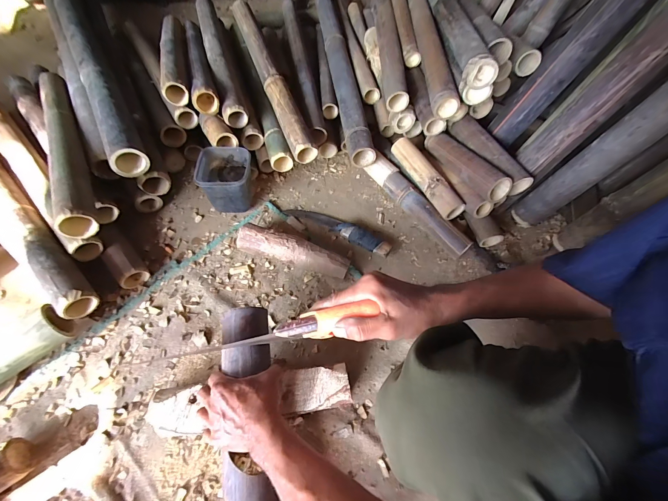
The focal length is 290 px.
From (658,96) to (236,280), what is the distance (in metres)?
0.837

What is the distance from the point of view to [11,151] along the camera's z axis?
68.4 cm

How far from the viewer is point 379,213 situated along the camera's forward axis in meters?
0.750

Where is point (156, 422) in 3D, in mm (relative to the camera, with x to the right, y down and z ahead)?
(-282, 274, 464)

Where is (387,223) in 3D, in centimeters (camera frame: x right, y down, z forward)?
(13.6, -6.7, 73.6)

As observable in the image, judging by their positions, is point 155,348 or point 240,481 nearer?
point 240,481

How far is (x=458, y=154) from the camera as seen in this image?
2.202ft

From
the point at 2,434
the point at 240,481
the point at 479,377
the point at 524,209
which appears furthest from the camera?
the point at 524,209

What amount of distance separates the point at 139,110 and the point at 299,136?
0.441 metres

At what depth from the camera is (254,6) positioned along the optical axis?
4.195 ft

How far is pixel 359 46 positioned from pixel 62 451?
48.19 inches

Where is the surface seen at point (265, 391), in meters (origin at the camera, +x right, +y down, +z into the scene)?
(-0.096, 0.196, 0.406)

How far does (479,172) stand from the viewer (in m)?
0.619

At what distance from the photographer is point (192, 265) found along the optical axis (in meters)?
0.657

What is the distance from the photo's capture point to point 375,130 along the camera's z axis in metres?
0.806

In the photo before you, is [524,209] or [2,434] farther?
[524,209]

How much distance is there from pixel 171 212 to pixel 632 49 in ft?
3.150

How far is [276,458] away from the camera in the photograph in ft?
1.055

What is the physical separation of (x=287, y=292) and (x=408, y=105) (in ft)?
1.734

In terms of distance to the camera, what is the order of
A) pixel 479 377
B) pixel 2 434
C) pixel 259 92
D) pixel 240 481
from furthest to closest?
pixel 259 92, pixel 2 434, pixel 240 481, pixel 479 377

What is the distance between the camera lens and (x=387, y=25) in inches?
30.59

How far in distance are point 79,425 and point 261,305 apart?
35.9cm

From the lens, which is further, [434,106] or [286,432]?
[434,106]
